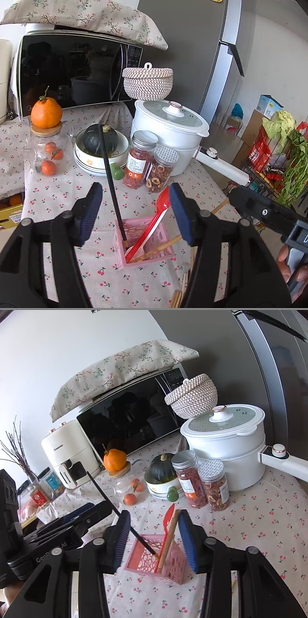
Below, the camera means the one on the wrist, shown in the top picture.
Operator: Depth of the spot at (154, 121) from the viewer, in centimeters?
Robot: 34.3 centimeters.
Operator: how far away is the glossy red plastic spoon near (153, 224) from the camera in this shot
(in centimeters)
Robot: 21.0 centimeters.
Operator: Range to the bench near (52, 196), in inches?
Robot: 10.6 inches.
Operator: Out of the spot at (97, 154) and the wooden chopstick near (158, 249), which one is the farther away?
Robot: The spot at (97, 154).
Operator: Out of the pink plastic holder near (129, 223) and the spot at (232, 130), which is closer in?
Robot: The pink plastic holder near (129, 223).
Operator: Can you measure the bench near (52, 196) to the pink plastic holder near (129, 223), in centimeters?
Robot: 20.9 centimeters.
